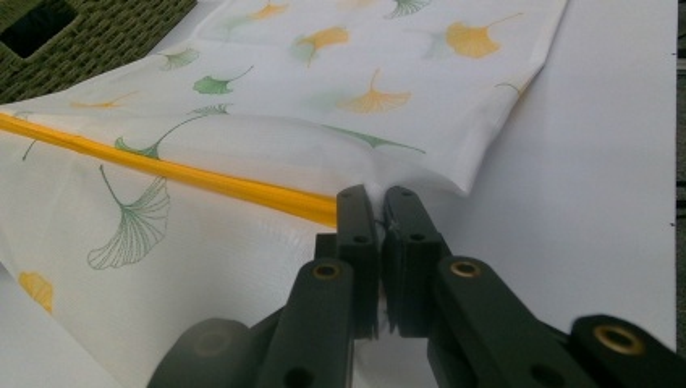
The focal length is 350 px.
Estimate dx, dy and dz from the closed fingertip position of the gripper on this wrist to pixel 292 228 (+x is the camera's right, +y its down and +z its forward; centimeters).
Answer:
(-2.8, 0.7, 1.8)

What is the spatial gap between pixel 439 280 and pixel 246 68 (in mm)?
338

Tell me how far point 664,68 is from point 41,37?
1.837ft

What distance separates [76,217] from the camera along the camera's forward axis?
184 millimetres

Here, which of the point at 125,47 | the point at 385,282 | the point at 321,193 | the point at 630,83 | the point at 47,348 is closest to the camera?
the point at 385,282

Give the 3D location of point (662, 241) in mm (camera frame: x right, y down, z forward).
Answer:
(145, 22, 158)

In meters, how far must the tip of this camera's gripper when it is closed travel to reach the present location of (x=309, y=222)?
0.026

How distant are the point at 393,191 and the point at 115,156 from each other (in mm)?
156

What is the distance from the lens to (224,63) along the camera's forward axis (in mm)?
371

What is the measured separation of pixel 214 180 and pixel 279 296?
2.77 inches

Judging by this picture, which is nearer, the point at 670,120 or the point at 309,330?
the point at 309,330

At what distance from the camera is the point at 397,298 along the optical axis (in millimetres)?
80

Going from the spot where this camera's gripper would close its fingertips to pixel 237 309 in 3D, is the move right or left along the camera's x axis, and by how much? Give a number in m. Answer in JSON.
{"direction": "left", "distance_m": 0.046}

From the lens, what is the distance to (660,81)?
0.202 m

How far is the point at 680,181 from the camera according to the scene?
0.170m

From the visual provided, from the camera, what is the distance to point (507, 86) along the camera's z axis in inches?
9.24

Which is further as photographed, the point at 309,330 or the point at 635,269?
the point at 635,269

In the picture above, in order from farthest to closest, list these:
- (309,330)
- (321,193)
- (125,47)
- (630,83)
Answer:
1. (125,47)
2. (630,83)
3. (321,193)
4. (309,330)

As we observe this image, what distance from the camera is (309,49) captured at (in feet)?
1.112

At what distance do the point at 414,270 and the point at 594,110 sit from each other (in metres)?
0.195

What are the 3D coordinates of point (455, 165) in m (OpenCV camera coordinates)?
(0.065, -0.016, 0.203)

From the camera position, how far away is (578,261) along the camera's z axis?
0.164 metres

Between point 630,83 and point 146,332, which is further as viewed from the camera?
point 630,83

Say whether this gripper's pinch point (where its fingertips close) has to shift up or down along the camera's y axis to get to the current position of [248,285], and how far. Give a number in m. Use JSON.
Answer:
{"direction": "down", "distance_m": 0.027}

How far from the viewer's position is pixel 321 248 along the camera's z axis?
0.089 meters

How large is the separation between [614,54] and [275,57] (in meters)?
0.275

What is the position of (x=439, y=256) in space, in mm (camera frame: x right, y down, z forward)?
(21, 14, 78)
